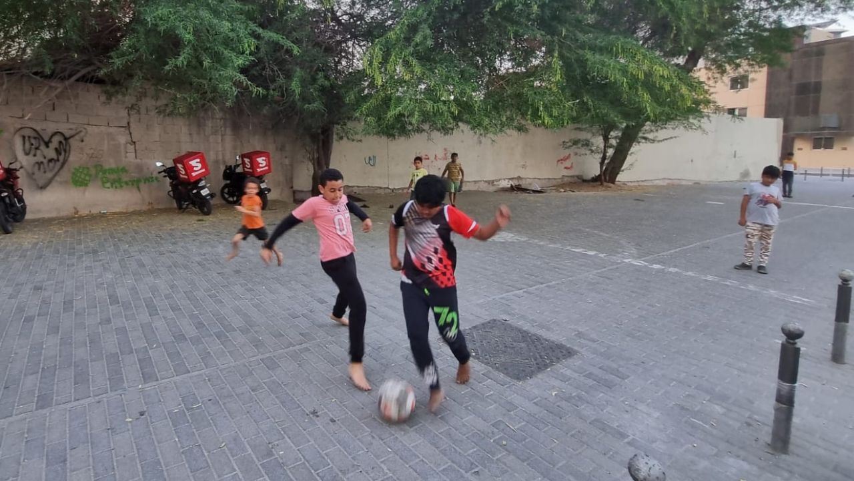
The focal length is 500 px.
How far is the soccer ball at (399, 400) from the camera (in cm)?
313.9
